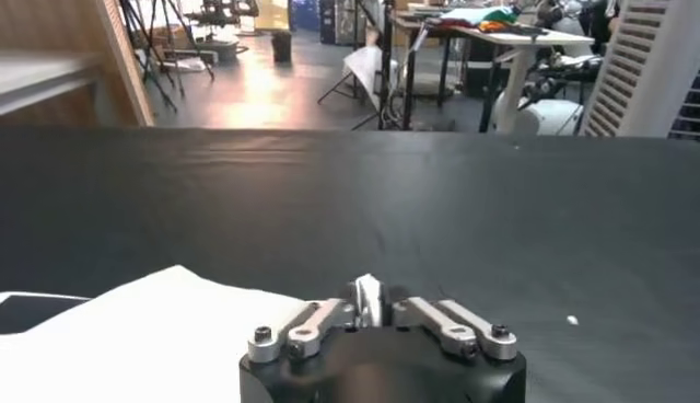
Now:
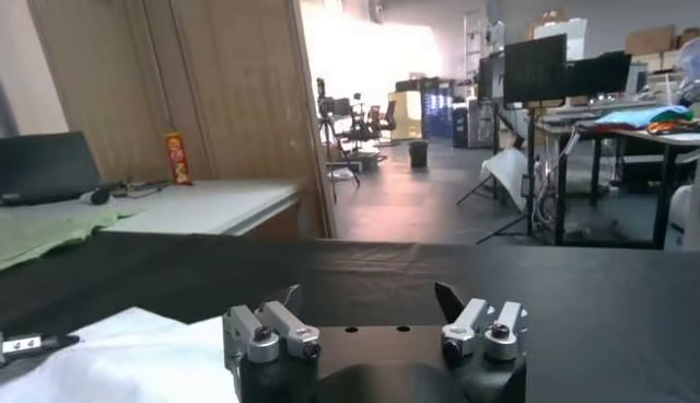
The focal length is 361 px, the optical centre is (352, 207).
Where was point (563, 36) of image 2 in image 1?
out of view
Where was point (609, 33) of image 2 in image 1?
out of view
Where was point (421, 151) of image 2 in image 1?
[285, 44]
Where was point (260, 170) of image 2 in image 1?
[35, 40]
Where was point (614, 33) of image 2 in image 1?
out of view
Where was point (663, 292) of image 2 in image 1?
[431, 171]
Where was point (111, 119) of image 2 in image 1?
out of view
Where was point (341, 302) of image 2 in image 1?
[53, 202]
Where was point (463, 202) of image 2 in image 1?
[323, 100]
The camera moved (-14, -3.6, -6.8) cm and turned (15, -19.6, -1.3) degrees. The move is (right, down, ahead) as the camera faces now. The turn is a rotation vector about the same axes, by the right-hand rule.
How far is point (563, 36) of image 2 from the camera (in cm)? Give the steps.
Same point in image 1: out of view, so can't triangulate
Depth by eye ≈ 178.2 cm
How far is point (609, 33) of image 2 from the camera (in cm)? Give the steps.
Same point in image 1: out of view, so can't triangulate
Depth by eye ≈ 566.5 cm
